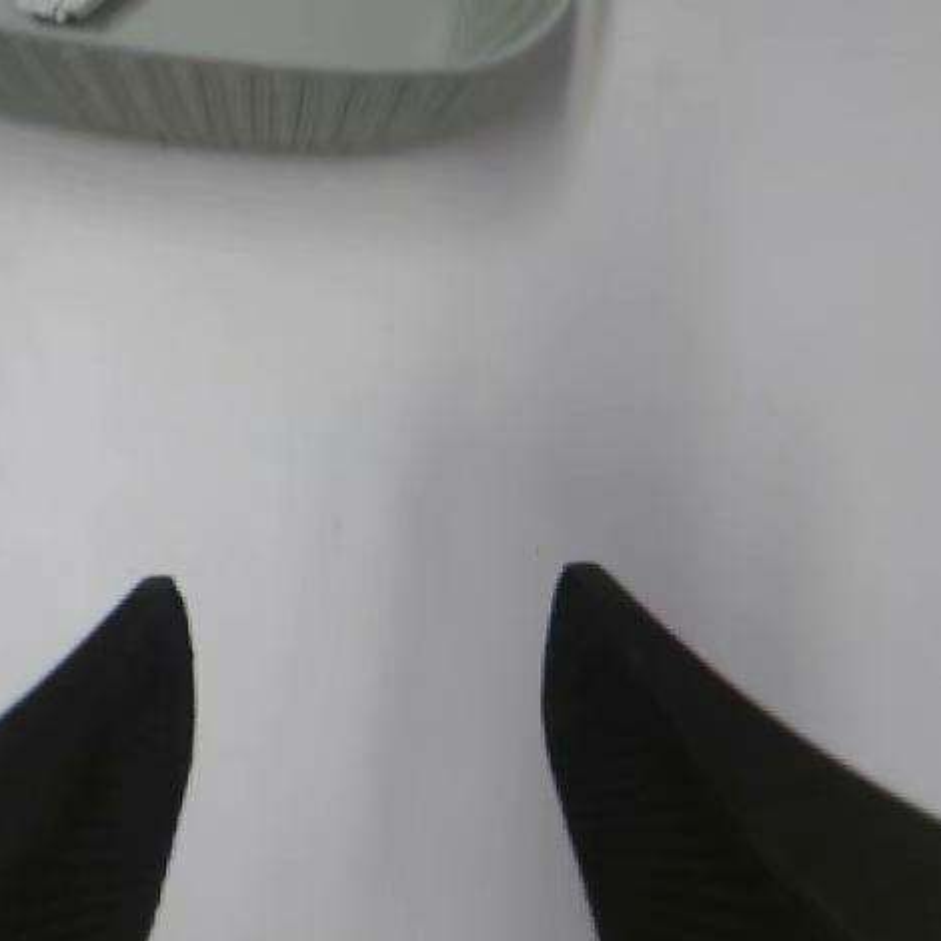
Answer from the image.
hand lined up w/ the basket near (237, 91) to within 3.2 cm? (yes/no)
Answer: No.
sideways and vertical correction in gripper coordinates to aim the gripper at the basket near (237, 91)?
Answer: Left by 2.7 cm, up by 5.4 cm.
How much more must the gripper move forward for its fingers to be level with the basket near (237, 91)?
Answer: 13.2 cm.
